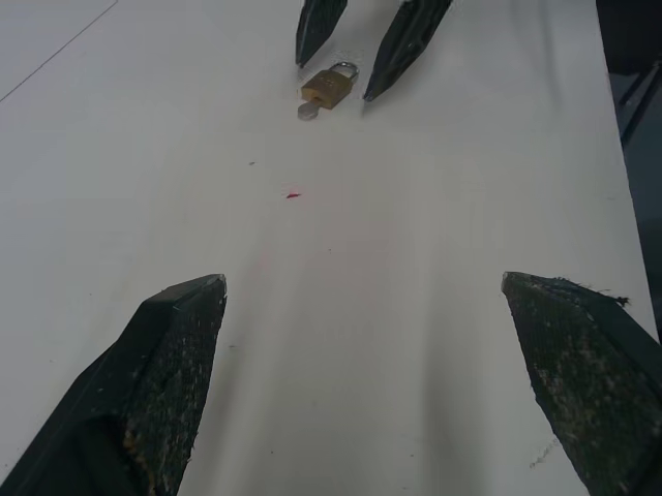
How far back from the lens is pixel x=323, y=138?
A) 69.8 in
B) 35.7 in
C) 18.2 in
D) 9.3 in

D) 9.3 in

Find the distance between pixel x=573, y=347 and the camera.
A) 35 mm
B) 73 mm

B) 73 mm

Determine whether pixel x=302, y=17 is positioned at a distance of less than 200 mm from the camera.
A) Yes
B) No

B) No

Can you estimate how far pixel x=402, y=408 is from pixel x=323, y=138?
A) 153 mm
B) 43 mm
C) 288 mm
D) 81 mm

A) 153 mm

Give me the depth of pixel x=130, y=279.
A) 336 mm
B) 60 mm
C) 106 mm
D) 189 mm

D) 189 mm

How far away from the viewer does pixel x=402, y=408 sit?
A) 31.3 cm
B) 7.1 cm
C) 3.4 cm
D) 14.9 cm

D) 14.9 cm

